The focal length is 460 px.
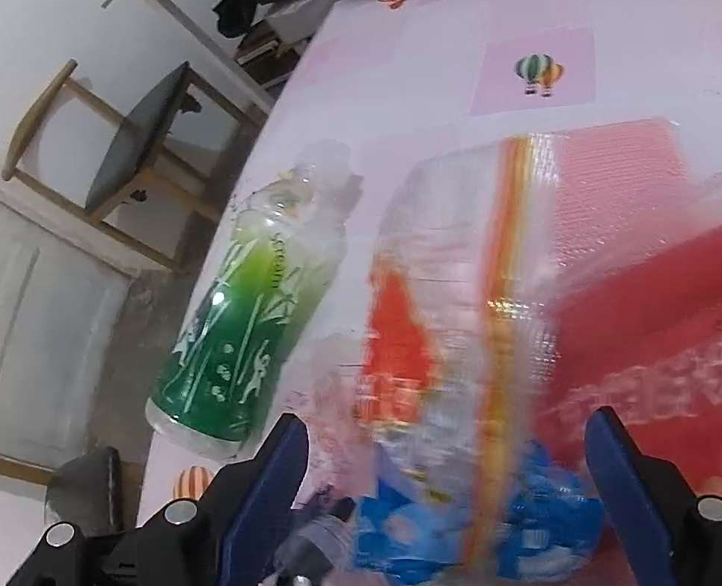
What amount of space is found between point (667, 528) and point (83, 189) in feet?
5.054

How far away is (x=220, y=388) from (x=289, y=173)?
22.2 cm

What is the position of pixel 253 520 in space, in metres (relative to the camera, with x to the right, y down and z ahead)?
(-0.023, 0.044, 0.081)

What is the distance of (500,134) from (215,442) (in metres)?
0.282

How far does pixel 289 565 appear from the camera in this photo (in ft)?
0.592

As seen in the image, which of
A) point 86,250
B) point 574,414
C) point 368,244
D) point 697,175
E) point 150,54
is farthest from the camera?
point 86,250

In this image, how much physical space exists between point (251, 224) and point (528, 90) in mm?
219

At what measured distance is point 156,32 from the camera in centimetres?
128.2

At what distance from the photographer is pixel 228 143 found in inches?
64.51

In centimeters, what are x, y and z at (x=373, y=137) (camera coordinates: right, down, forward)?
(0.8, -13.1, 37.2)

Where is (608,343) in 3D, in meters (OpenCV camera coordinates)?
(0.105, 0.022, 0.175)

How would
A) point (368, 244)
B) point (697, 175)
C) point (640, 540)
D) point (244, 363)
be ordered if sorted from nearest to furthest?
point (640, 540), point (697, 175), point (244, 363), point (368, 244)

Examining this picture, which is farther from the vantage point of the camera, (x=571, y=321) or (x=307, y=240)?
(x=307, y=240)

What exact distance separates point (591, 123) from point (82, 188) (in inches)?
56.26

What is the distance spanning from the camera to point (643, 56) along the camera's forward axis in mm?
256

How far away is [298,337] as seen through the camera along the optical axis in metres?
0.323

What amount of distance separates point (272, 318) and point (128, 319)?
4.925 feet

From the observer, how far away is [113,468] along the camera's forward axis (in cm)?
52.4

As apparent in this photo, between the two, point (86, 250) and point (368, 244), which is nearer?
point (368, 244)

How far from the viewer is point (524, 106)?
0.973ft

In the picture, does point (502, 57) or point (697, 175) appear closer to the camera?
point (697, 175)

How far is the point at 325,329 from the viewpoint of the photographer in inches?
12.24

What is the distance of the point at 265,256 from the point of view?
0.944ft
